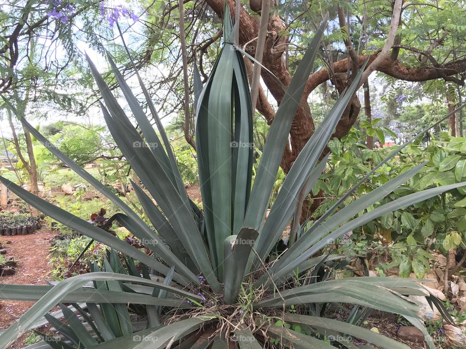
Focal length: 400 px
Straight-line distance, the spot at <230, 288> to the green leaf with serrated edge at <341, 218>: 54 centimeters.
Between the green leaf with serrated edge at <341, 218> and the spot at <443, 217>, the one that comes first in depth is the green leaf with serrated edge at <341, 218>.
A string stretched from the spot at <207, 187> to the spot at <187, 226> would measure 21 centimeters.
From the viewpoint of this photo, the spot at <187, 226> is 158 centimeters away.
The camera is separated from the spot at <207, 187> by 171 centimeters.
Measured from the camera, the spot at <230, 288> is 150 centimeters away.
